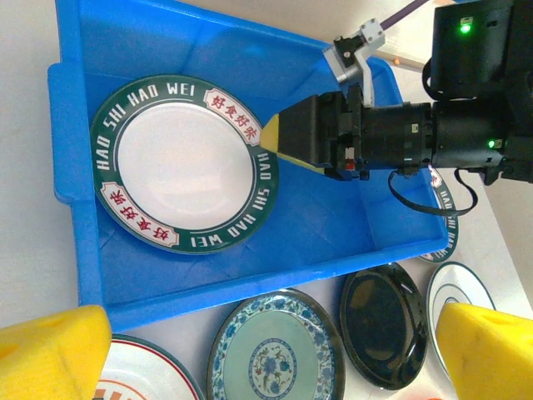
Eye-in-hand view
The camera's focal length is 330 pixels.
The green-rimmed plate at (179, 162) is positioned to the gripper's left.
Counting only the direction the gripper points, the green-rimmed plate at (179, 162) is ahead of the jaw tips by 8.6 in.
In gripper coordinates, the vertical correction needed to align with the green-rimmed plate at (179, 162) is 1.1 in down.
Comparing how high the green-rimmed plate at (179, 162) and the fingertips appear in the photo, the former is higher.
